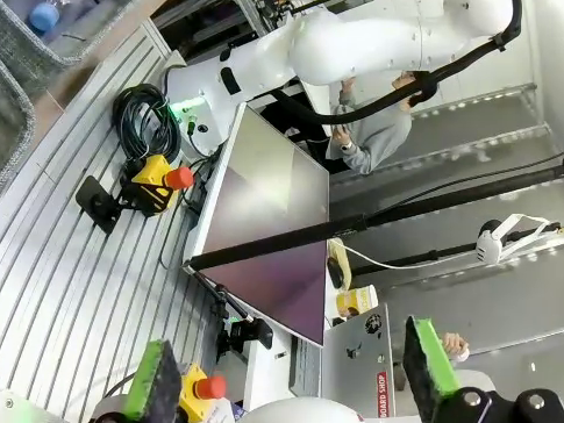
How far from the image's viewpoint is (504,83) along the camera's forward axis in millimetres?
3209

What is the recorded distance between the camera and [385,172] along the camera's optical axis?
345.2 cm

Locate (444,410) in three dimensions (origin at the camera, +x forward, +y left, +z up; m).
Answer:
(0.091, -0.041, -0.049)

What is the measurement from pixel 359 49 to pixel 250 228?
43.2 centimetres

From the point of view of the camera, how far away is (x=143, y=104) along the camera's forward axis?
75.4 cm

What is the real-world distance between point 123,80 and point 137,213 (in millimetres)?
265

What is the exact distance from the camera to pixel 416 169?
131.29 inches

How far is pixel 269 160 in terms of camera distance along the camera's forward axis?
1083 millimetres

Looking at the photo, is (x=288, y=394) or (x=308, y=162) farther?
(x=308, y=162)

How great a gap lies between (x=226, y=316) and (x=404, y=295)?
7.024 feet

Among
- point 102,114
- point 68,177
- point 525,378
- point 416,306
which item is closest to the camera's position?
point 68,177

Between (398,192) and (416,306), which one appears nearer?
(416,306)

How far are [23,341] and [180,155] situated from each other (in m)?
0.522

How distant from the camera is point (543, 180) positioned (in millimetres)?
459

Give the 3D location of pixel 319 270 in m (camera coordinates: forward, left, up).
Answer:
(1.002, -0.090, -0.141)

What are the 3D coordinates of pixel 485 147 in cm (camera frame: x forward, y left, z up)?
(314.4, -165.8, 53.7)

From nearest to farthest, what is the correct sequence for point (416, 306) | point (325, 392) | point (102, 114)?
point (102, 114) < point (325, 392) < point (416, 306)

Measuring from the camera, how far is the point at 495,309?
7.804ft

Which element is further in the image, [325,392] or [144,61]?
[325,392]

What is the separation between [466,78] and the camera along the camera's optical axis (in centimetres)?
326.0

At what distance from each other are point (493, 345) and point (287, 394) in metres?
1.983

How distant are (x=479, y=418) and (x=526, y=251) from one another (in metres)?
2.848

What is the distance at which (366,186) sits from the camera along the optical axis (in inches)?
136.10
